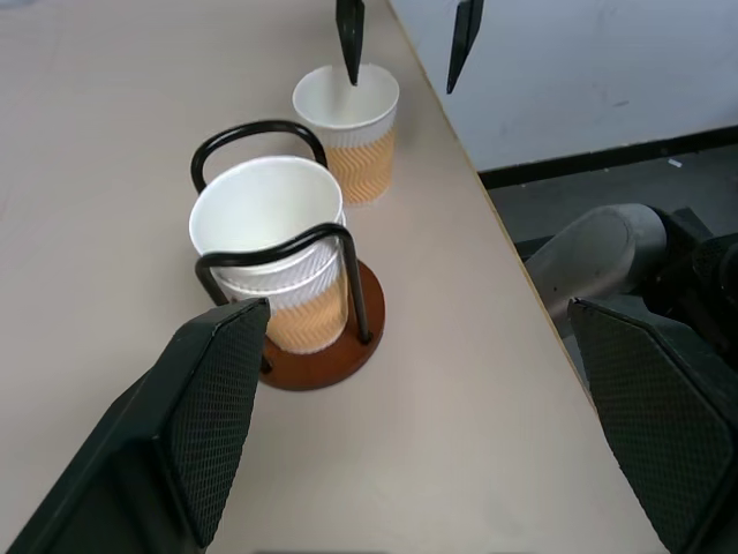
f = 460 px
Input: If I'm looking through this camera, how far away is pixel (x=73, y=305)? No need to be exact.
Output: Estimated at 0.31 metres.
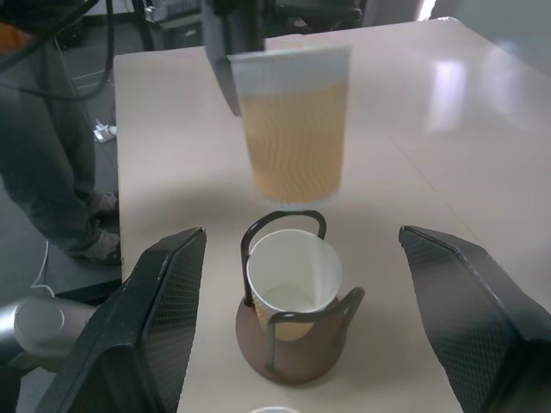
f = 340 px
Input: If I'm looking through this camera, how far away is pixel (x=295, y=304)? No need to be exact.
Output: Estimated at 0.31 metres.
